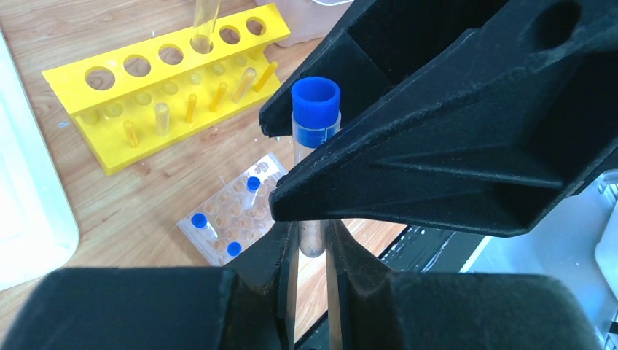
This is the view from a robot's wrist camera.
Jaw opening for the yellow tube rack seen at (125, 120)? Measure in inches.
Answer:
4.4 in
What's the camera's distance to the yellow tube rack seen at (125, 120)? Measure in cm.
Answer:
33.6 cm
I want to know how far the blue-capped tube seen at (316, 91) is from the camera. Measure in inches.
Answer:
3.5 in
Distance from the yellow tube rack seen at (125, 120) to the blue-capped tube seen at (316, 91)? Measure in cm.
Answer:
32.3 cm
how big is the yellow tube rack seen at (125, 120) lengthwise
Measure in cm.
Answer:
21.7 cm
